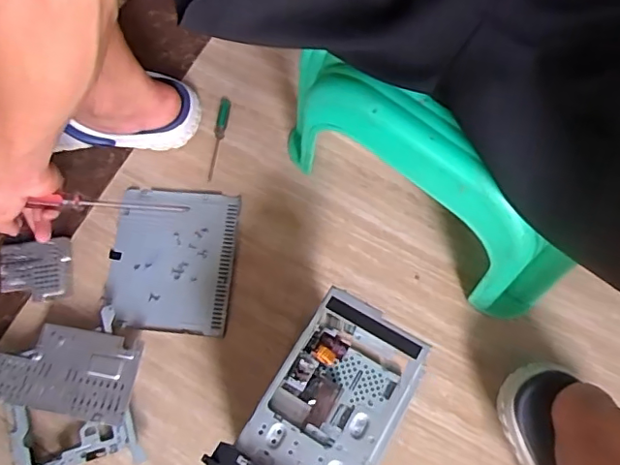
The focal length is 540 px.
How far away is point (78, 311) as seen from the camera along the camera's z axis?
2.077 ft

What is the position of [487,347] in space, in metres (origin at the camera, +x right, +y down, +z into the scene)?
(0.196, 0.127, 0.612)

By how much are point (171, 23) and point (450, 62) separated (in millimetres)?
475

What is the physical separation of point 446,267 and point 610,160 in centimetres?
32.0

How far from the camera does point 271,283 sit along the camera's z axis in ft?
2.10

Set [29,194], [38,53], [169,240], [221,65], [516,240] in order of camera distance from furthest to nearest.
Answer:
1. [221,65]
2. [169,240]
3. [29,194]
4. [516,240]
5. [38,53]

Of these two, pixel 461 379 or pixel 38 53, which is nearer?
pixel 38 53

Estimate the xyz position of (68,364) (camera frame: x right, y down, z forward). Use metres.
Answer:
(-0.262, 0.143, 0.579)

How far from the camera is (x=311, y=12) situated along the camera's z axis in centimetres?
41.0

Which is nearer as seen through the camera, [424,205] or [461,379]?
[461,379]

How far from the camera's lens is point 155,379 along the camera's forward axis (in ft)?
1.98

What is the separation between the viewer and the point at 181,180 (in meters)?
0.69

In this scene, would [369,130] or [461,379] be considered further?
[461,379]

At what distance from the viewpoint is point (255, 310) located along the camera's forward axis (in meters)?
0.63

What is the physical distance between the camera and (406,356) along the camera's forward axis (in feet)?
1.43

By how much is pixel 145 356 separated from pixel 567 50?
501 millimetres

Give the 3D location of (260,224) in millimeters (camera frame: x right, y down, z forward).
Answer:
(-61, -10, 661)

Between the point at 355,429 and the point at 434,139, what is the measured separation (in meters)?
0.24

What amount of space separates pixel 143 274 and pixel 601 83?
1.660 feet

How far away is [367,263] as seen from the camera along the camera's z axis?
641mm

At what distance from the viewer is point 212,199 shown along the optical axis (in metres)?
0.67

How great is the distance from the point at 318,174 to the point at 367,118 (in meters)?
0.20

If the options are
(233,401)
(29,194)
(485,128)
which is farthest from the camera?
(233,401)
